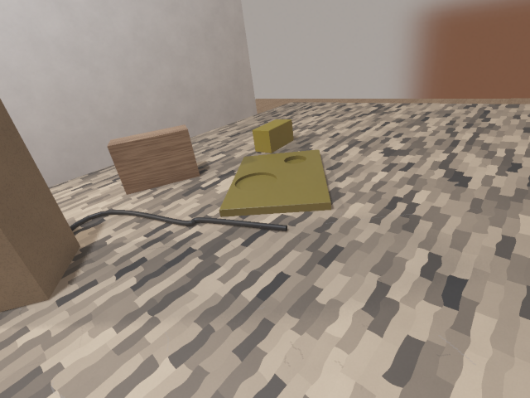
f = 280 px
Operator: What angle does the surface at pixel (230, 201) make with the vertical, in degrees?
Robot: 90°
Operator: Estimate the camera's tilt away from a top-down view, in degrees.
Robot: 63°
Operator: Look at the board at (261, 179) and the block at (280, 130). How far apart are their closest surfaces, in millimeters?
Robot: 29 millimetres
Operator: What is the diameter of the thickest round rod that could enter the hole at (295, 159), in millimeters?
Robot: 32 millimetres
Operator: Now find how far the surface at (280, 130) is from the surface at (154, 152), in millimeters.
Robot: 208 millimetres
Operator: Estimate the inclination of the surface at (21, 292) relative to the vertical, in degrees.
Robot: 0°
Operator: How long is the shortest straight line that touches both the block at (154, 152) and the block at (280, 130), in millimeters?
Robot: 106 millimetres
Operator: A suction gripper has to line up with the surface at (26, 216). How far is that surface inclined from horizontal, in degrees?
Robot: 90°
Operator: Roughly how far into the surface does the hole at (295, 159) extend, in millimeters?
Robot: 6 millimetres
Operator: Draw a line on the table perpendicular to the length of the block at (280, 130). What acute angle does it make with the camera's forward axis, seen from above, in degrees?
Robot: 54°
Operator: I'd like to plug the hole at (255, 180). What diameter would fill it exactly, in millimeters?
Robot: 54 millimetres
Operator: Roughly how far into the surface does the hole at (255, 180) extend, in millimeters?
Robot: 4 millimetres
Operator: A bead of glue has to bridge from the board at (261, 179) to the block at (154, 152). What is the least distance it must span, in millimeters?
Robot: 62 millimetres
